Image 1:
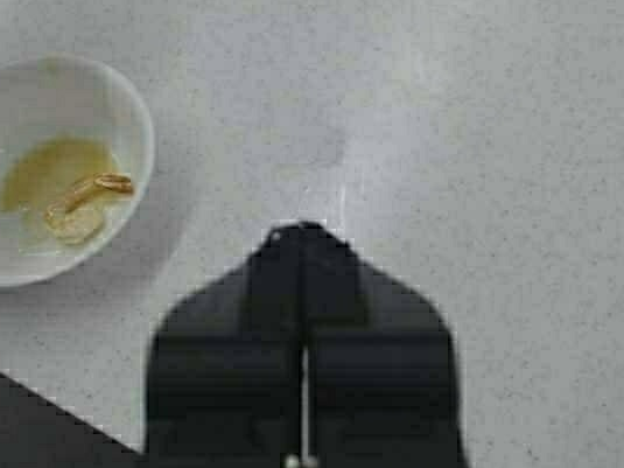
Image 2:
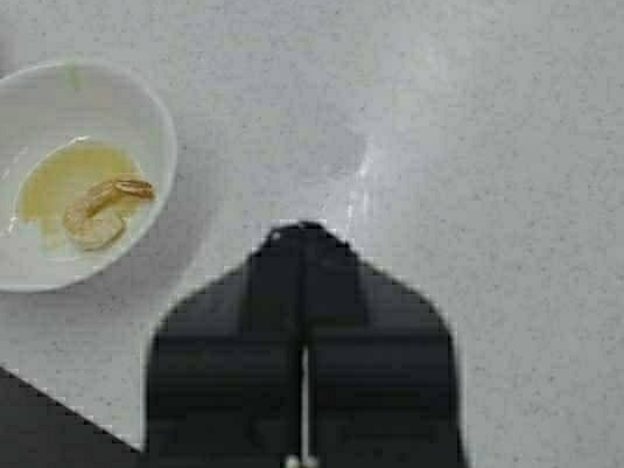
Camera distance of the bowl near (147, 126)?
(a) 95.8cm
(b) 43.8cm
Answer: (b) 43.8cm
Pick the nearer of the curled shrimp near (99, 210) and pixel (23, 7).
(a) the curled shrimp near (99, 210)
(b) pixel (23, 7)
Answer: (a) the curled shrimp near (99, 210)
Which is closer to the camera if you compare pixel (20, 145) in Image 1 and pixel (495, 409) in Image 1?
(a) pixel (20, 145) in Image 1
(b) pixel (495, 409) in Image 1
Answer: (b) pixel (495, 409) in Image 1
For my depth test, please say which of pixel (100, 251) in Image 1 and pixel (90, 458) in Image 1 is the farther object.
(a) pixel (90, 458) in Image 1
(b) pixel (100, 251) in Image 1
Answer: (a) pixel (90, 458) in Image 1
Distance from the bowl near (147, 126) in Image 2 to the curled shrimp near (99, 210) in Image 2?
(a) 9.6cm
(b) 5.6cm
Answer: (b) 5.6cm
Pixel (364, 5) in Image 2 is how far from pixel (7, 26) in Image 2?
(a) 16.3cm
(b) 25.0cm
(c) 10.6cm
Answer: (b) 25.0cm
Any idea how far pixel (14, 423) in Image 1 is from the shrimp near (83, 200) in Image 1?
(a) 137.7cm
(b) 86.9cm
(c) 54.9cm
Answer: (b) 86.9cm
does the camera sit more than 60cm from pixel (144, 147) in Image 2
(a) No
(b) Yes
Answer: (a) No
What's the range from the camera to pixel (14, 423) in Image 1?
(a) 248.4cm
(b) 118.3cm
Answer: (b) 118.3cm
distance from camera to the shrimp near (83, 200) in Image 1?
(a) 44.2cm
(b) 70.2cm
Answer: (a) 44.2cm
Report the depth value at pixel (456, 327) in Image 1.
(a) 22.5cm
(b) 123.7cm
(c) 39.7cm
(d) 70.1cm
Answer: (c) 39.7cm
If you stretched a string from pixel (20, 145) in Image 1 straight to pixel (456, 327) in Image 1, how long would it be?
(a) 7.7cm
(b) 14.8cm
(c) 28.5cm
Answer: (c) 28.5cm
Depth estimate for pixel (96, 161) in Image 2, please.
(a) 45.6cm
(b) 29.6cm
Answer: (a) 45.6cm
